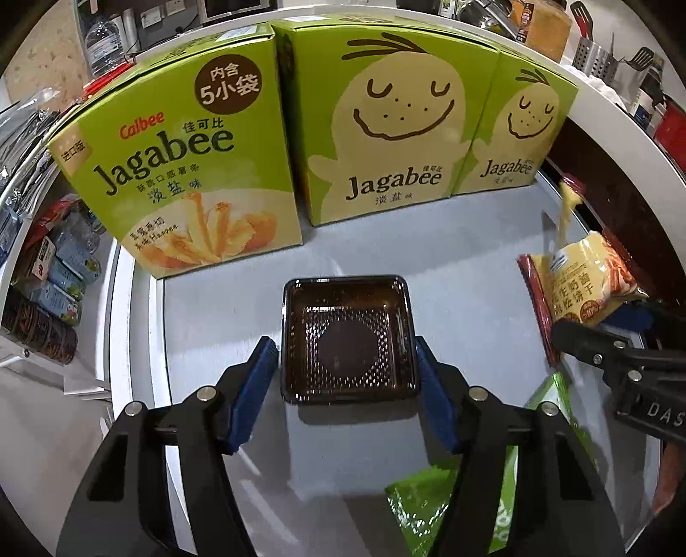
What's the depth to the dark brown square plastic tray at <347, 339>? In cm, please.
The depth of the dark brown square plastic tray at <347, 339> is 10.7 centimetres.
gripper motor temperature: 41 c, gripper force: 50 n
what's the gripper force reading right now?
the gripper force reads 50 n.
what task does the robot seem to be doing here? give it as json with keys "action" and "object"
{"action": "gripping or placing", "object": "small dark plastic tray"}
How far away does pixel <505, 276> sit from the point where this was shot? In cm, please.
Pixel <505, 276> appears at a camera distance of 14.5 centimetres.
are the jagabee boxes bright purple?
no, they're green.
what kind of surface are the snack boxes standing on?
a plain grey tabletop
